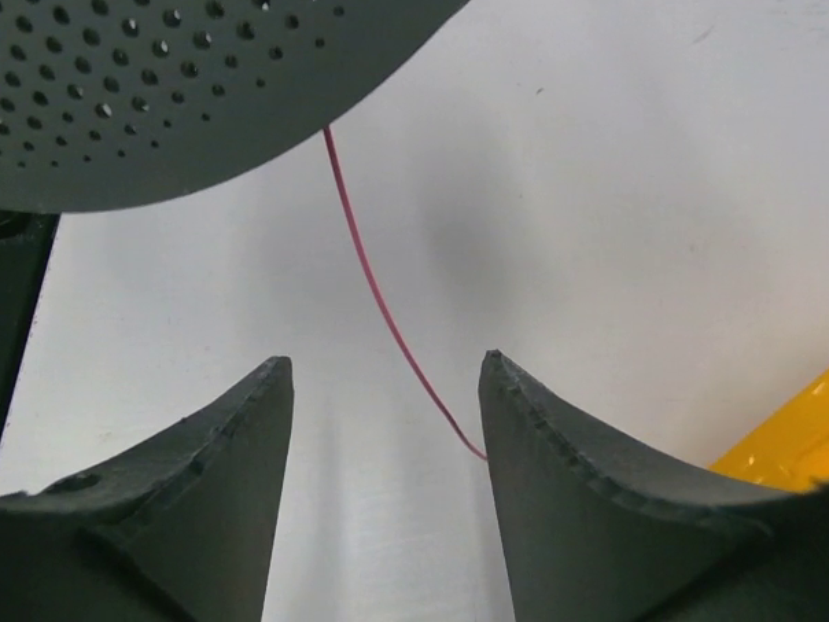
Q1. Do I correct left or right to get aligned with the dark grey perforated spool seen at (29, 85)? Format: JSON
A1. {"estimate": "left"}

